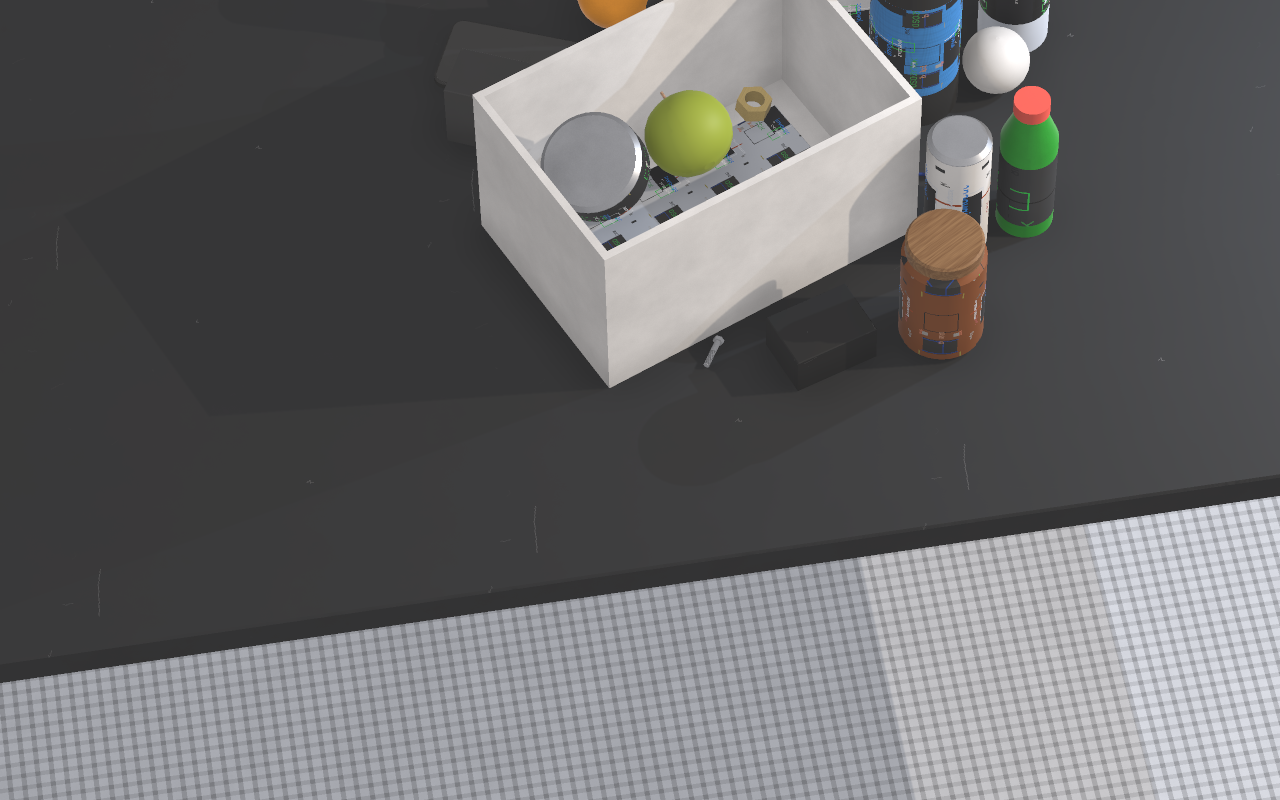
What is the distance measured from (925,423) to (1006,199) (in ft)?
0.696

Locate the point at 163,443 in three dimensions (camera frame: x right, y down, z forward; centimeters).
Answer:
(-38.4, 3.5, 406.9)

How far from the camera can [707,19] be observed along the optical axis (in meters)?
4.153

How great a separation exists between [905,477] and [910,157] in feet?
0.874

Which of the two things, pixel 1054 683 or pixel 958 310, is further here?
pixel 1054 683

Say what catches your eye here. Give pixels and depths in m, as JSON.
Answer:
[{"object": "nut", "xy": [756, 97], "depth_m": 4.161}]

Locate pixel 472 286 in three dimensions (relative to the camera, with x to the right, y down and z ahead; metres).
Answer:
(-0.138, -0.093, 4.157)

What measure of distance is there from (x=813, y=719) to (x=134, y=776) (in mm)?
630

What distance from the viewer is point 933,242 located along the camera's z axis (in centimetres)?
402.2

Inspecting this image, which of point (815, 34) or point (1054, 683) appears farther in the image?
point (1054, 683)

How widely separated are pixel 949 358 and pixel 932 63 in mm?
260

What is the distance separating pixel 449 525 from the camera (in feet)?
13.179

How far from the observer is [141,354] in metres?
4.122

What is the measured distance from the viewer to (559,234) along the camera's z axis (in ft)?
13.204

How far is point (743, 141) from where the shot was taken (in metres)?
4.144

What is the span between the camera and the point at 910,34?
13.617 ft

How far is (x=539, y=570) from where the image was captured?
3990 mm
